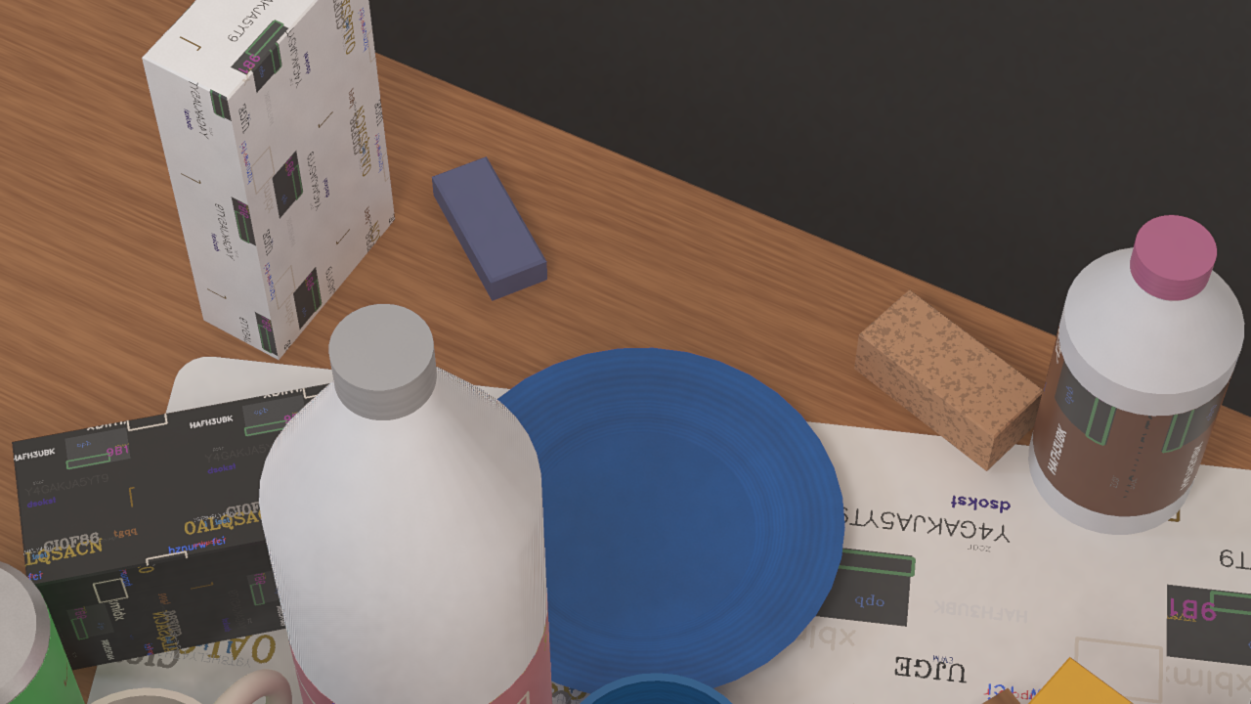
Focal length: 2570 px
[request] What's the camera depth reading for point [1114, 296]? Measure in inches. Number only.
[reply] 38.3
[request] What's the distance between the bottle located at [1136, 380] and the box located at [272, 155]? Measure in inches. Number only.
[reply] 13.7
[request] Would you say the box located at [272, 155] sits under 80 inches away from the camera? (Y/N)
[reply] Y.
